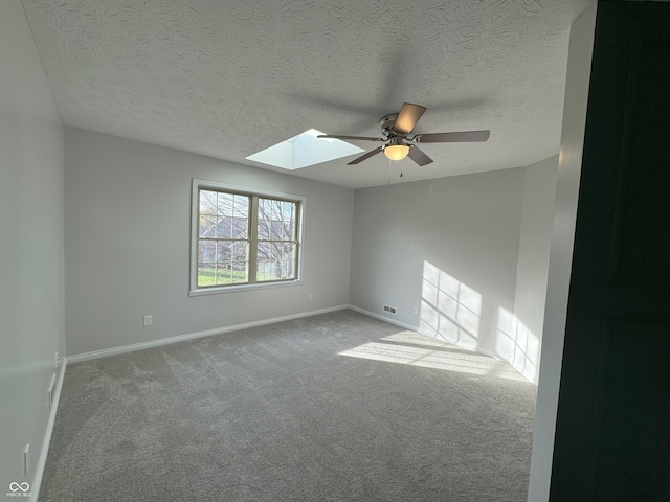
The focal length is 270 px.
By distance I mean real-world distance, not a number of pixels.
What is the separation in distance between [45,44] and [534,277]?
4.47 meters

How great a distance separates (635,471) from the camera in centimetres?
108

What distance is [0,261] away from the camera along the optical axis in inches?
39.6

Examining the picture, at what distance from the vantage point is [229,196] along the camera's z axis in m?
4.02

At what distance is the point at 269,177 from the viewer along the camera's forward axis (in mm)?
4254

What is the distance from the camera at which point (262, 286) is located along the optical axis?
4.33 m

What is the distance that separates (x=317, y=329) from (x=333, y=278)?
1.32 meters

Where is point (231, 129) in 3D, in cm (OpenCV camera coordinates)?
(-102, -120, 264)

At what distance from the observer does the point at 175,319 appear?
3.52 meters

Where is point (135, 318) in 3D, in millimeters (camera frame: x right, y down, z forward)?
(-2409, 816, 3227)

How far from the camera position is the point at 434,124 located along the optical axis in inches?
92.1

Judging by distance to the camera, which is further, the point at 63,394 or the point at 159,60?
the point at 63,394

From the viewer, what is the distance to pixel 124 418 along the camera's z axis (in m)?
2.07

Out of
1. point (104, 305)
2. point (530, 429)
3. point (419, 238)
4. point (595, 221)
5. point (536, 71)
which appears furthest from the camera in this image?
point (419, 238)

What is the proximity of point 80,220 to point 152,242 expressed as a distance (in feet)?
2.24

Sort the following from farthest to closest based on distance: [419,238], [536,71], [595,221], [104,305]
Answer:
[419,238], [104,305], [536,71], [595,221]

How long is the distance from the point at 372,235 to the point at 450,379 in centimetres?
284

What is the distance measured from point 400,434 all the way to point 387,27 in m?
2.60

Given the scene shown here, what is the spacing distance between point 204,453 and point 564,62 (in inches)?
126

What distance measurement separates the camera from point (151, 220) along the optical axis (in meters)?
3.28

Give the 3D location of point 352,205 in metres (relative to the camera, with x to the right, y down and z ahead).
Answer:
(0.35, -0.93, 5.46)

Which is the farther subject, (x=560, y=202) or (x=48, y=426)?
(x=48, y=426)

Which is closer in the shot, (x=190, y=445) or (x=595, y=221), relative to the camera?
(x=595, y=221)
